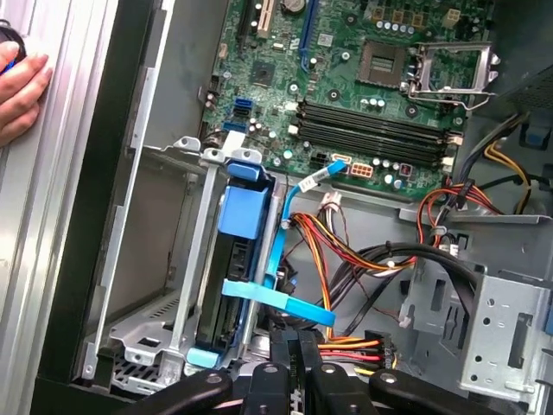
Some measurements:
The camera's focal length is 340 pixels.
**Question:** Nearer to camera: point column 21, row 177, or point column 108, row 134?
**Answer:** point column 108, row 134

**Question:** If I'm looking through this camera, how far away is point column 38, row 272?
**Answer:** around 0.366 meters

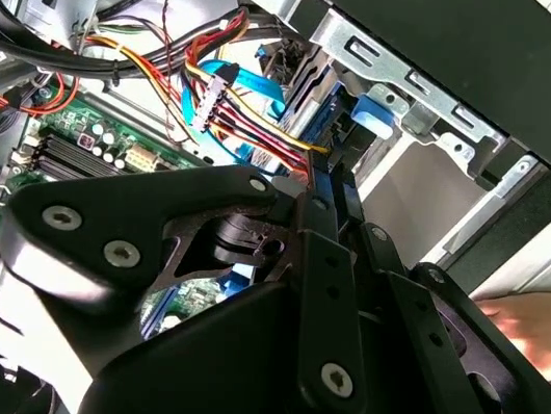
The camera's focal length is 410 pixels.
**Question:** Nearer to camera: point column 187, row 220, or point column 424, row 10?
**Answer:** point column 187, row 220

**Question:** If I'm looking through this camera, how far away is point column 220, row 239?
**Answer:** around 0.110 meters

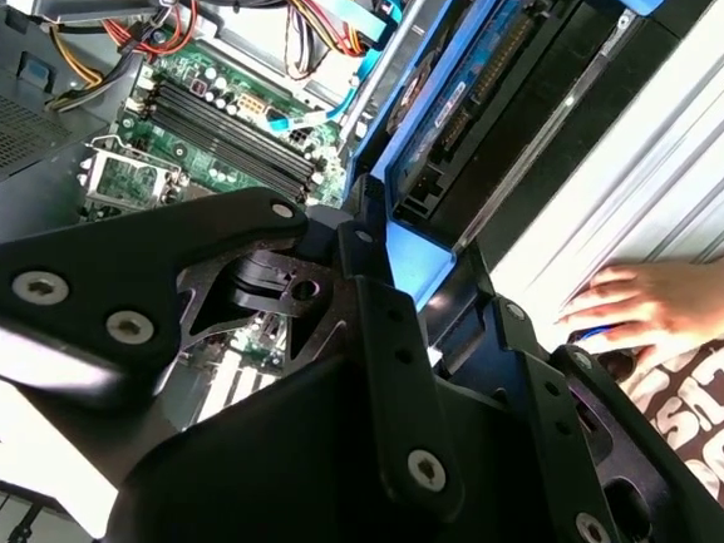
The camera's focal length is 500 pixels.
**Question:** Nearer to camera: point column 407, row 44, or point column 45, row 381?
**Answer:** point column 45, row 381

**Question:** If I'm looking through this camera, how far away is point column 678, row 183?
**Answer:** around 0.413 meters

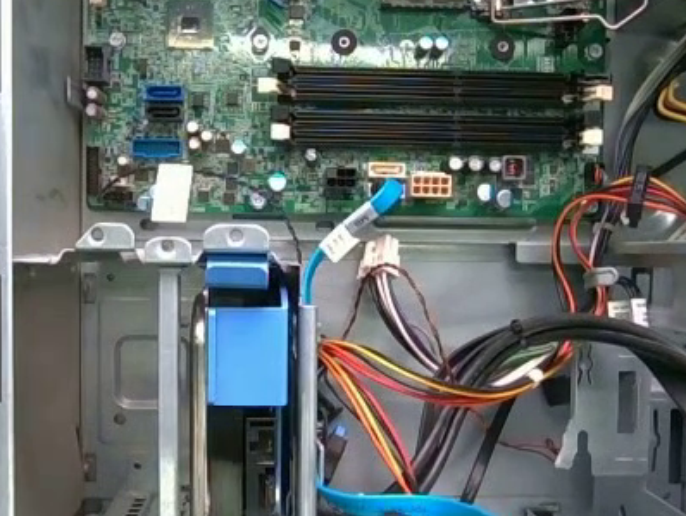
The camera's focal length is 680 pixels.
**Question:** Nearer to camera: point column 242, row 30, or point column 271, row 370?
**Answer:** point column 271, row 370

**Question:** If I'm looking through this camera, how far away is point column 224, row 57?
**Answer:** around 0.314 meters

